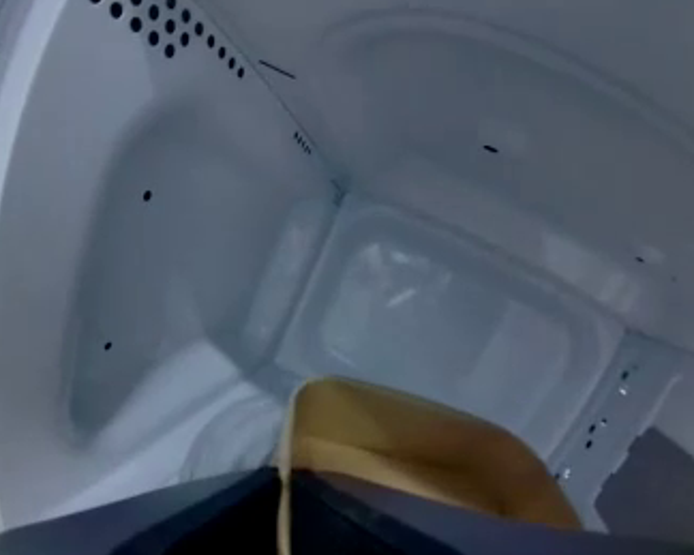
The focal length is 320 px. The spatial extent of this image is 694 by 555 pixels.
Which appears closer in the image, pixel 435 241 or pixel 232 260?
pixel 232 260

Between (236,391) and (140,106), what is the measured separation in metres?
0.196

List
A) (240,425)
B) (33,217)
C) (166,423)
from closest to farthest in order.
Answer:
(33,217) → (166,423) → (240,425)

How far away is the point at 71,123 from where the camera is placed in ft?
0.157

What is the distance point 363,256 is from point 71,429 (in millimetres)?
243

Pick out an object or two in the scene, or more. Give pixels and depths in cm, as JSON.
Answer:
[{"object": "yellowish food container", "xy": [433, 453], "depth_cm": 16.8}]

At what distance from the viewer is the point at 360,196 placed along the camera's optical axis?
27.4 cm

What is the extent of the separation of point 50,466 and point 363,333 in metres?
0.248

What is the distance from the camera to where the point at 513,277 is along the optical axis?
271 mm

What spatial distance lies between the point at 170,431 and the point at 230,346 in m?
0.088

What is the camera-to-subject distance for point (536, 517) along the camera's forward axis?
0.151m

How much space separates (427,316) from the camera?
28.1cm

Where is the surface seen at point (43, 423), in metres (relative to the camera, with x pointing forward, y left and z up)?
(0.061, 0.085, -0.041)

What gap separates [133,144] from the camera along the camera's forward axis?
68 mm

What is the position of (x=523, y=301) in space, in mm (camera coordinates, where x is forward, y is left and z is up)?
(271, -151, -17)

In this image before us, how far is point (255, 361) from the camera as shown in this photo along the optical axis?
0.253 metres

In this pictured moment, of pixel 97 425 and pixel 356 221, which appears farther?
pixel 356 221

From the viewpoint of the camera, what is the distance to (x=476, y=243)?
26.8cm
